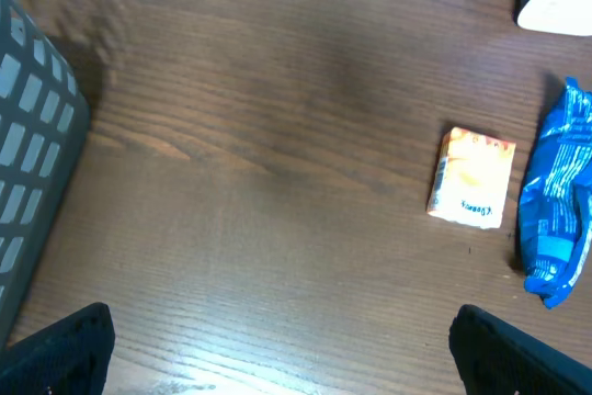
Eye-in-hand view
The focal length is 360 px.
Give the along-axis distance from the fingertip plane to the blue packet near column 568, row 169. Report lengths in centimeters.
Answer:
21.0 centimeters.
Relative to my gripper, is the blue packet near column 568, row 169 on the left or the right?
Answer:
Right.
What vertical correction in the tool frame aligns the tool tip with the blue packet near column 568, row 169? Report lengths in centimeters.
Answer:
Down 3.7 centimeters.
